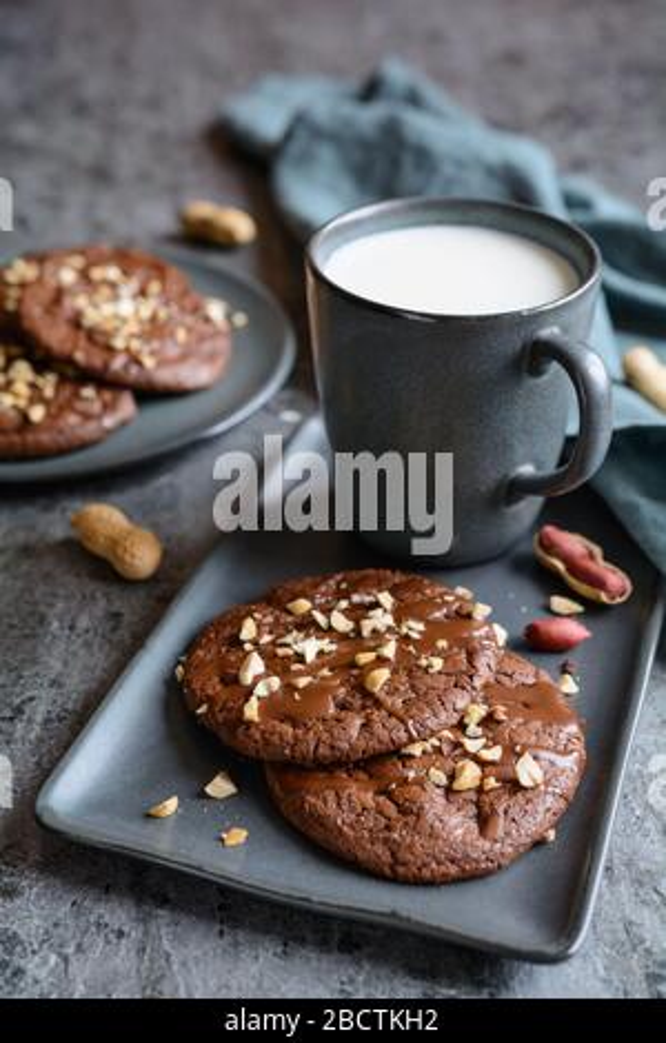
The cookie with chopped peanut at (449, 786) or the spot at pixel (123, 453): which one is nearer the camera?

the cookie with chopped peanut at (449, 786)

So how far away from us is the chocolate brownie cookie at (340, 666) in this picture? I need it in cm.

approx. 55.9 cm

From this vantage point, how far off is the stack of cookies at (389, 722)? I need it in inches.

approx. 21.1 in

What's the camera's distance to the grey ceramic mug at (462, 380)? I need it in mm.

approx. 590 mm

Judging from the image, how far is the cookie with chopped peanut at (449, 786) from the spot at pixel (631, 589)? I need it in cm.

approx. 12.0 cm

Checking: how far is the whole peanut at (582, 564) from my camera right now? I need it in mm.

approx. 617 mm

